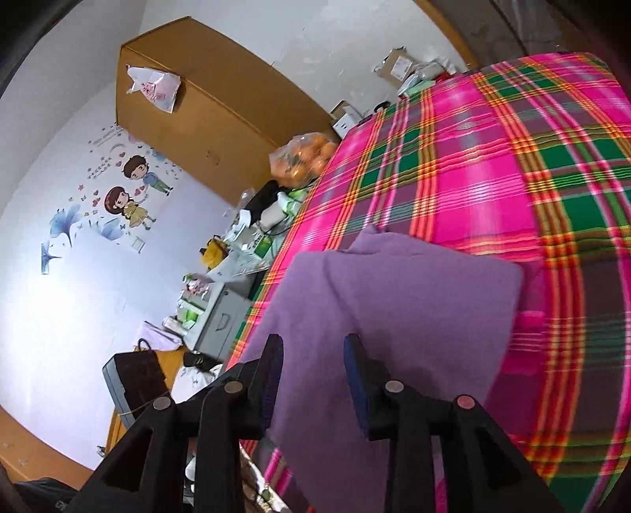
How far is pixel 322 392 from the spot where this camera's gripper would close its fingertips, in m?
0.070

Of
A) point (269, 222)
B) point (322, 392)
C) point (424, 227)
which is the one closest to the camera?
point (322, 392)

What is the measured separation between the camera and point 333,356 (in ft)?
0.609

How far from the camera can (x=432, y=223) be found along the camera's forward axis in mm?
213

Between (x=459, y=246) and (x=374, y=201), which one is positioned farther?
(x=374, y=201)

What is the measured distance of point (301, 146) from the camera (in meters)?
0.878

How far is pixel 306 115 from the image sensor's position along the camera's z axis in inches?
48.17

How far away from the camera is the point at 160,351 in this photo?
47.92 inches

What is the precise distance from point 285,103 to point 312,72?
29.0cm

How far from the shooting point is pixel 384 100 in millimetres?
1106

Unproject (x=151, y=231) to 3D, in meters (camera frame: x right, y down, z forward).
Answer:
(-1.126, -0.324, 1.391)

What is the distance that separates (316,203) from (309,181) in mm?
555

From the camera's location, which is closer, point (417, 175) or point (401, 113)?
point (417, 175)

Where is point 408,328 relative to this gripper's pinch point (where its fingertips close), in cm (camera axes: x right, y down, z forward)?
(6.4, -0.2, 2.5)

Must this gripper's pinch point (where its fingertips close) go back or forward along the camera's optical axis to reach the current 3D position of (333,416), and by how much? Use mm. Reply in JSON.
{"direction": "forward", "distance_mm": 28}

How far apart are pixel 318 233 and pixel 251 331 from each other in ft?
0.641

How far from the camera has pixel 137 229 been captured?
133.0 centimetres

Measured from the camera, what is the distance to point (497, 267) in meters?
0.122

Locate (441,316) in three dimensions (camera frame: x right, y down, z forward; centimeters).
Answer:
(8.3, 2.5, 14.0)

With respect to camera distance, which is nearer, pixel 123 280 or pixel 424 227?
pixel 424 227

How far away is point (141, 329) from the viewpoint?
1.186 metres

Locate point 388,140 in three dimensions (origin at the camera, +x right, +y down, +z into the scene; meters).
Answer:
(0.141, -0.256, 0.385)

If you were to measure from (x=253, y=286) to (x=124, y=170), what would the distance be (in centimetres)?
134.8

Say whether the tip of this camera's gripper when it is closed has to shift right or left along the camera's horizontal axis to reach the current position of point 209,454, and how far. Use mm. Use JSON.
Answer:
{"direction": "left", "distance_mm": 29}

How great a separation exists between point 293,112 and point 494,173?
1.338m

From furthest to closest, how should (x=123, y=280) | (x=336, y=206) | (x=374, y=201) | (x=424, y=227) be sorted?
(x=123, y=280), (x=336, y=206), (x=374, y=201), (x=424, y=227)

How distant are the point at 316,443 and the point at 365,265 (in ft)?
0.499
